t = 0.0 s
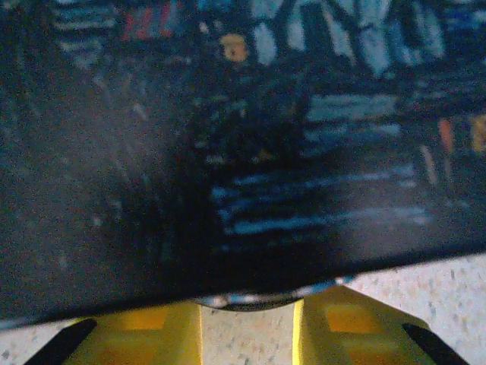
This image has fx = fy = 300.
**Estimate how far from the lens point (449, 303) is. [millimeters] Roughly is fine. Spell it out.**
One hundred twenty millimetres

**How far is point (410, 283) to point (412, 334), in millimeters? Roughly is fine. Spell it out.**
Seventy-two millimetres

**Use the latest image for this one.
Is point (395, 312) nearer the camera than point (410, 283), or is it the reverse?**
Point (395, 312)

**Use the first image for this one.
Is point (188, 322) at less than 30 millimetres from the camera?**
No

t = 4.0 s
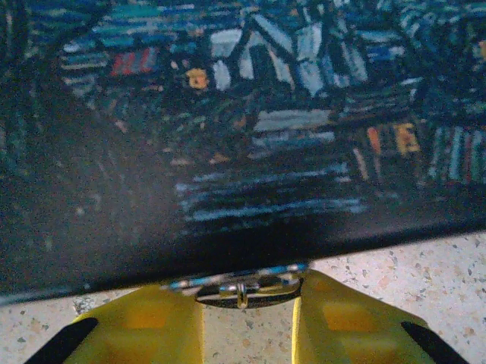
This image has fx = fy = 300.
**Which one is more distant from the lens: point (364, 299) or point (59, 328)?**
Point (59, 328)

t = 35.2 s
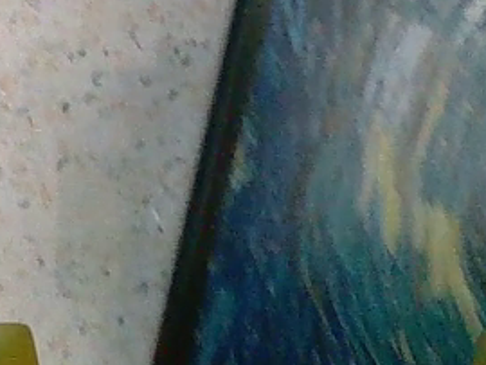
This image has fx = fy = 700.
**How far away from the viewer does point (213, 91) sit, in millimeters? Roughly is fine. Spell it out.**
One hundred seventy-five millimetres

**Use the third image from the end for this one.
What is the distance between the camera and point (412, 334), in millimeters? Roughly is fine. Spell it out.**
Fifty-eight millimetres

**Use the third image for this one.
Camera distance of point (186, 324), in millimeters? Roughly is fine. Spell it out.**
One hundred eighty-two millimetres

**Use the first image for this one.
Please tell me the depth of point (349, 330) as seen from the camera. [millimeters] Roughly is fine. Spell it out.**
Seventy-two millimetres

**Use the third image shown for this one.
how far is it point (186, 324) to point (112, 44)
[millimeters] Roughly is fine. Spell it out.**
Seventy-three millimetres

